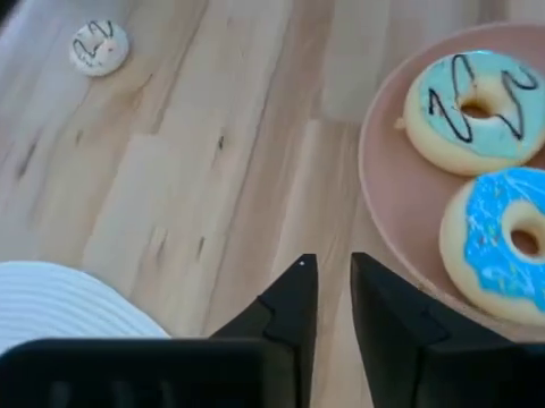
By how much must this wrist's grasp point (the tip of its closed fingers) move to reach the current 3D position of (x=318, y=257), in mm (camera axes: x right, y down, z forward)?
(8, 12, 109)

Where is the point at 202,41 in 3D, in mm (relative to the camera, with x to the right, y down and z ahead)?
(-55, -129, 298)

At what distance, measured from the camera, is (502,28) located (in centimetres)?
20.8

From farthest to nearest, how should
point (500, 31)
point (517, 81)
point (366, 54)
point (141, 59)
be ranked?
point (141, 59) → point (366, 54) → point (500, 31) → point (517, 81)

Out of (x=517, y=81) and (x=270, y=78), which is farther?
(x=270, y=78)

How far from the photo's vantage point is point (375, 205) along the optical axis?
0.710 feet

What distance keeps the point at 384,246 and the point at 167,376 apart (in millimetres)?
190

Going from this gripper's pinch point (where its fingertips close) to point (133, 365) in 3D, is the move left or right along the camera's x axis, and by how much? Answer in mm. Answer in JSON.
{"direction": "left", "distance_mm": 33}

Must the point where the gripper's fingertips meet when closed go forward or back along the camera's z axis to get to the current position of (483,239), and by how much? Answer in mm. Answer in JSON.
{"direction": "forward", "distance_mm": 58}

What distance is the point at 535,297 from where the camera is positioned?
0.15 metres

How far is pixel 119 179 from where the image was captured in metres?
0.27

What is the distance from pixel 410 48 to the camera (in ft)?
0.83

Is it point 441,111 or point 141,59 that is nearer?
point 441,111

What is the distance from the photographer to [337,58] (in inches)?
10.40

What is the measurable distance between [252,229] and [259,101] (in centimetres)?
9.6

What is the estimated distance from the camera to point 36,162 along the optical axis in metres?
0.29

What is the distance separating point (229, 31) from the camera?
0.30 m

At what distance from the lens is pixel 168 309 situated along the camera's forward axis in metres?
0.23

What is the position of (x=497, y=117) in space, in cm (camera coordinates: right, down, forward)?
(11.6, -4.5, 18.0)

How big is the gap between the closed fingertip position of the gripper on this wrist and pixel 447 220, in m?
0.10

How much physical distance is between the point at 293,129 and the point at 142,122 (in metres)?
0.11

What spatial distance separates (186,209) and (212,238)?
1.13 inches

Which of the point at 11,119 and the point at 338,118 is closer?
the point at 338,118

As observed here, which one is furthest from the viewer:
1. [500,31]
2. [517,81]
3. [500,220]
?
[500,31]

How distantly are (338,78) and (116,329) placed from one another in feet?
0.71

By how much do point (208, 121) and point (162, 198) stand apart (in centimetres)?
6.4

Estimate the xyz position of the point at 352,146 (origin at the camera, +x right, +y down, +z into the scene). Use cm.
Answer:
(5.2, -3.7, 23.7)
